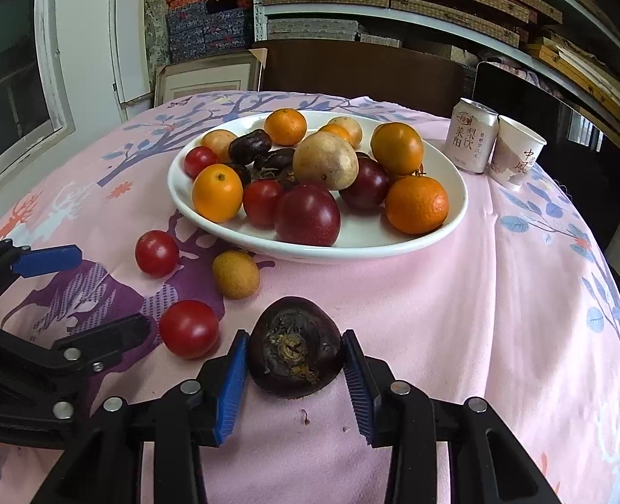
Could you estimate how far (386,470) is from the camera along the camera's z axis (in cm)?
8.5

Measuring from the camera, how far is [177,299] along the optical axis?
0.485 ft

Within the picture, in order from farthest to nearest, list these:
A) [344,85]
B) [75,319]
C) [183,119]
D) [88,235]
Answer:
1. [344,85]
2. [183,119]
3. [88,235]
4. [75,319]

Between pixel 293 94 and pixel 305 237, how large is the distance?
18.49 inches

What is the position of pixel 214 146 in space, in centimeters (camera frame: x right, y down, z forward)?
(-8.7, -9.9, 22.5)

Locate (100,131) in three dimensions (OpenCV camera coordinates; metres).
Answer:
(-1.043, -0.637, 0.944)

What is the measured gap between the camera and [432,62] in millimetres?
769

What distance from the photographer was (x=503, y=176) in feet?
0.901

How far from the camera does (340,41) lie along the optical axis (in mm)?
836

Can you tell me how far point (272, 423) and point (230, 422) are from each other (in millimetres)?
38

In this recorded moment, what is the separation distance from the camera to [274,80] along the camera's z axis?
100.7cm

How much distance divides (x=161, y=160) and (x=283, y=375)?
0.980 feet

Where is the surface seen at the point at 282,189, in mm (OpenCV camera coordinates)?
(-18, -41, 173)

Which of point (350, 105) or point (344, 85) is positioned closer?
point (350, 105)

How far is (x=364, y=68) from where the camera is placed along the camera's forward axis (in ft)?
2.881

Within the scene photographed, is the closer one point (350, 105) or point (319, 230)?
point (319, 230)

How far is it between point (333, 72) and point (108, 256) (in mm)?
1093

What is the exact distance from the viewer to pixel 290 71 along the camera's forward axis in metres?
0.968

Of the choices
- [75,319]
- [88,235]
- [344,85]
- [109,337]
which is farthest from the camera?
[344,85]

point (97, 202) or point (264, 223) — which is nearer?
point (264, 223)

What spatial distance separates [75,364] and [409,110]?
586 mm

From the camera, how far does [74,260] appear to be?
14.5cm

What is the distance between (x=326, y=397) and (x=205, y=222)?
11.3cm
